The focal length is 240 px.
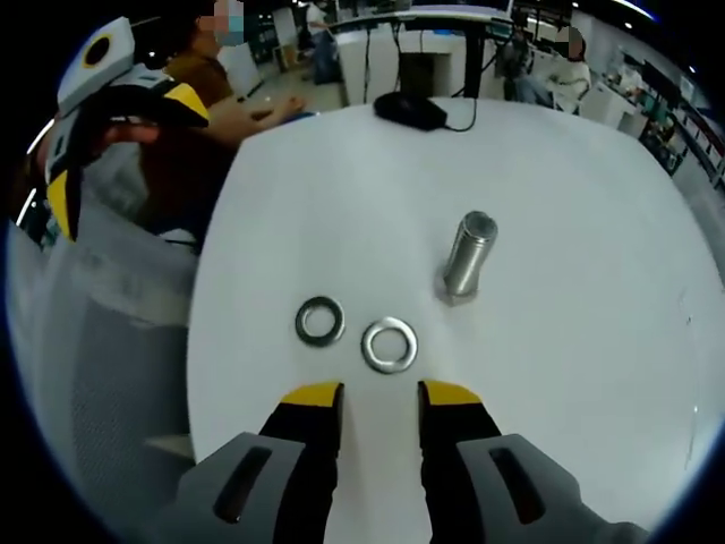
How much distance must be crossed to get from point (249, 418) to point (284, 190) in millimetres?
216

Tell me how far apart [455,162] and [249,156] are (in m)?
0.282

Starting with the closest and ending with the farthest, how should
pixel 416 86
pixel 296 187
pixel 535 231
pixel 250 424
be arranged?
pixel 250 424 < pixel 535 231 < pixel 296 187 < pixel 416 86

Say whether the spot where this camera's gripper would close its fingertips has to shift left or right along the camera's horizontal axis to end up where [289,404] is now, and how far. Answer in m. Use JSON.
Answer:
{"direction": "left", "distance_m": 0.035}

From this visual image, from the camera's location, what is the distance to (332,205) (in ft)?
0.695

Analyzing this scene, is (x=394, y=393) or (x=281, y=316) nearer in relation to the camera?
(x=394, y=393)

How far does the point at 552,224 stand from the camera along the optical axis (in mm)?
176

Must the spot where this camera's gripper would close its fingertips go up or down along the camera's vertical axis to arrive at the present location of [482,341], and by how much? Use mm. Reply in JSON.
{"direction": "up", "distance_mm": 19}

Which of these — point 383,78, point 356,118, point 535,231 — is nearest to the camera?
point 535,231

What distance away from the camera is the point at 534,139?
0.248 m

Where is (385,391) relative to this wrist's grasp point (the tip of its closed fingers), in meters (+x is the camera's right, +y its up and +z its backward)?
(0.005, -0.008, -0.008)

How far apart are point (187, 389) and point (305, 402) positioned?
15.1cm

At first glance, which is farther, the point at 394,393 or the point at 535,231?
the point at 535,231

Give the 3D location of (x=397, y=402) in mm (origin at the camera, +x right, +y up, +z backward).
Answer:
(15, -76, -130)

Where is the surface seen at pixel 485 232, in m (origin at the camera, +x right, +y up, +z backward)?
(0.052, 0.020, -0.099)

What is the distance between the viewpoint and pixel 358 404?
0.132m

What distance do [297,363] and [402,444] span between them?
8.6 cm

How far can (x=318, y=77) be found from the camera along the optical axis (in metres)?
2.559

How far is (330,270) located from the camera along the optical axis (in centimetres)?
17.9

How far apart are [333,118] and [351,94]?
179.0 cm

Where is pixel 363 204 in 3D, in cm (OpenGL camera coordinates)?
(-0.7, 6.4, -20.7)

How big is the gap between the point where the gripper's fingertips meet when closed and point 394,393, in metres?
0.015

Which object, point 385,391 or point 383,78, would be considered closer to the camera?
point 385,391

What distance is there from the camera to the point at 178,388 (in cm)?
14.8

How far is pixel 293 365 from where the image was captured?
0.483ft

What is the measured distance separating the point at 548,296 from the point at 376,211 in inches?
6.25

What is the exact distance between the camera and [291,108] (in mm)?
652
